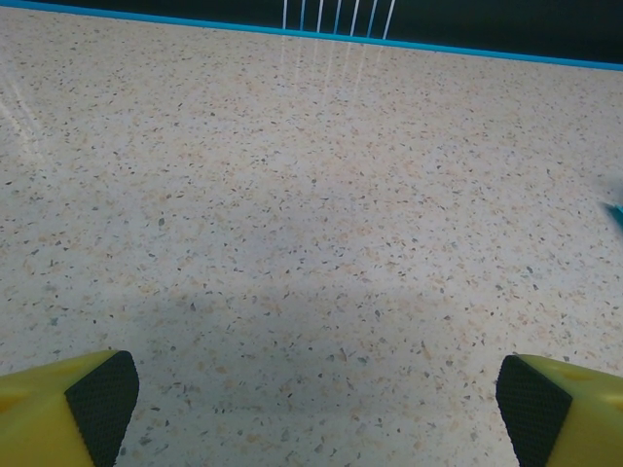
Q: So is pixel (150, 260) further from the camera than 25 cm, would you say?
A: no
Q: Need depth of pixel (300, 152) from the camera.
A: 26.2 cm
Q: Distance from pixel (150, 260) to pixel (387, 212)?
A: 13.9 cm
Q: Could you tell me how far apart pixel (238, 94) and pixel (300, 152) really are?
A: 8.2 cm
